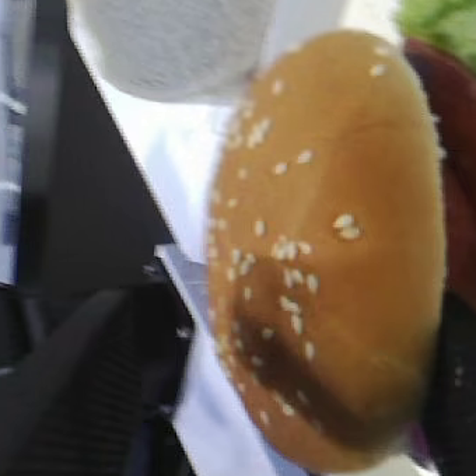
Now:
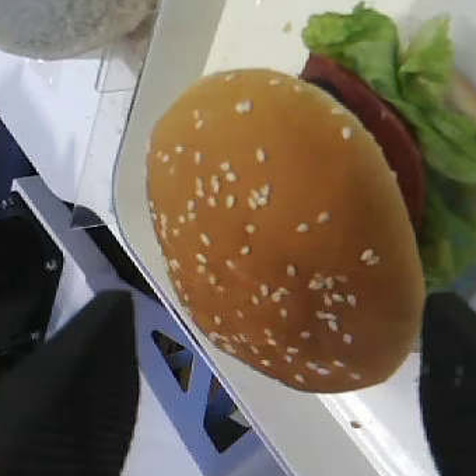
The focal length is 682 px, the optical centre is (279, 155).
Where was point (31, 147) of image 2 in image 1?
[170, 211]
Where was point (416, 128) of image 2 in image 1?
out of view
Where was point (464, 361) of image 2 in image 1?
on the gripper
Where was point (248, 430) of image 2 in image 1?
out of view
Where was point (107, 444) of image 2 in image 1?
on the gripper
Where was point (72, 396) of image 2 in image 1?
on the gripper
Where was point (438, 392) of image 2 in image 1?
on the gripper
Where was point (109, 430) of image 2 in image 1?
on the gripper
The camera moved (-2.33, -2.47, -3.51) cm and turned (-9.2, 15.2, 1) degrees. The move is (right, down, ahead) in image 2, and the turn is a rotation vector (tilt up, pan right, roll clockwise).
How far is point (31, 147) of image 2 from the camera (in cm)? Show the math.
Match in image 1: (170, 211)
Lens distortion: small
With the camera's turn undone = (170, 211) rotated by (9.2, -15.2, -1) degrees = (-29, 104)
Disparity in x = -29 - 31 = -60 px
Pixels from centre = -29 - 279 = -308 px
Depth = (focal length * move right - pixels from centre * move ahead) / disparity = (682 * (-2.33) - (-308) * (-3.51)) / (-60) = (-1589.06 - 1081.08) / (-60) = -2670.14 / (-60) = 44.5 cm
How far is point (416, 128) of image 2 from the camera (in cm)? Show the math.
Match in image 1: out of view, so can't triangulate
Depth by eye ~ 17.3 cm
